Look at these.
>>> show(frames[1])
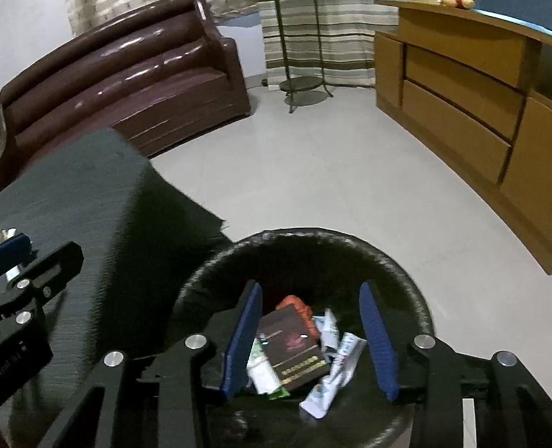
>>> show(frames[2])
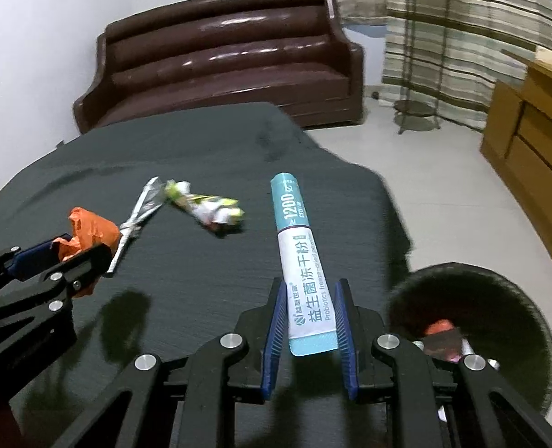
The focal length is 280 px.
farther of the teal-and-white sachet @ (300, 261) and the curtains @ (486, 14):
curtains
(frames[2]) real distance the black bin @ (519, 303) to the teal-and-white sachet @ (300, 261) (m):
0.314
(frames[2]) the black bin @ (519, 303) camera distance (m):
0.239
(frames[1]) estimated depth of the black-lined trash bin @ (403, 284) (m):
0.233
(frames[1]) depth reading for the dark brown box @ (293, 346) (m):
0.272
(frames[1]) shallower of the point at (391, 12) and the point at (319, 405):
point at (319, 405)
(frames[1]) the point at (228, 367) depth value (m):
0.071
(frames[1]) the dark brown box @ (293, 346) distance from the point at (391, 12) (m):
1.827
